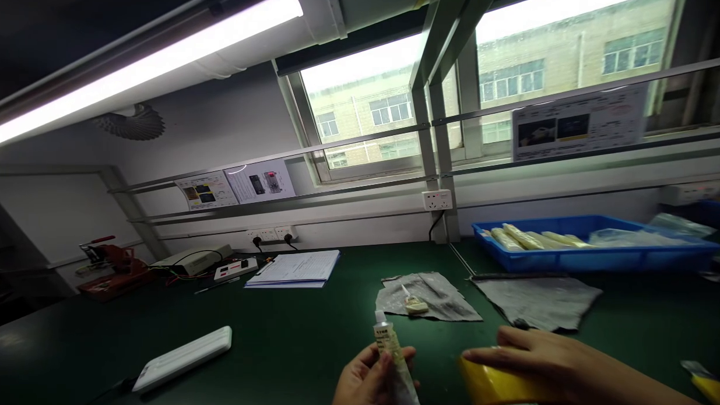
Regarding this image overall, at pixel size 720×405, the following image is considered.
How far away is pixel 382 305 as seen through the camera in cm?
44.7

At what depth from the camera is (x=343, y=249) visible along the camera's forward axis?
89.7cm

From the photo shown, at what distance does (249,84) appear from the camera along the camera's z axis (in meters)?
0.685

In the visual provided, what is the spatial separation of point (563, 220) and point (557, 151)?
31.5 centimetres

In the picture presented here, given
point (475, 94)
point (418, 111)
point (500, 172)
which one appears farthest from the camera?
point (500, 172)

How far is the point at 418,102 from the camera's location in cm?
56.8

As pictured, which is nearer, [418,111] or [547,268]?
[547,268]

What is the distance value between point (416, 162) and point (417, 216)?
31.6 centimetres

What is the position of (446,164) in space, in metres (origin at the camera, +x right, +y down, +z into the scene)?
(0.292, -0.169, 0.633)

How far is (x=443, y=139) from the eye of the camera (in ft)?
1.994

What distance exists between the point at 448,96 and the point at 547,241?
2.466 feet

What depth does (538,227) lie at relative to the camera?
635 millimetres

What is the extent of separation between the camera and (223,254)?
93.8 cm

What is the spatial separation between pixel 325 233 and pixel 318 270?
0.267 meters

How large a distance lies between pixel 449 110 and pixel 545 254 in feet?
2.399

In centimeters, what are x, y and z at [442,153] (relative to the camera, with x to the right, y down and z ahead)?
(27.2, -21.5, 62.2)

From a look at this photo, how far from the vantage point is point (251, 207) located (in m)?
0.826

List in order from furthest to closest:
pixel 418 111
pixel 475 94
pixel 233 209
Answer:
pixel 233 209, pixel 475 94, pixel 418 111

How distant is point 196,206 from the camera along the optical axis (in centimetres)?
86.8

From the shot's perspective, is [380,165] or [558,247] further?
[380,165]

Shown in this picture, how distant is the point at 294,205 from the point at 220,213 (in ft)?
1.387

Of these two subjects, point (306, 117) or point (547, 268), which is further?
point (306, 117)

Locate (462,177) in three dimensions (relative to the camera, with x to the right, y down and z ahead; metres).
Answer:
(0.428, -0.138, 0.785)
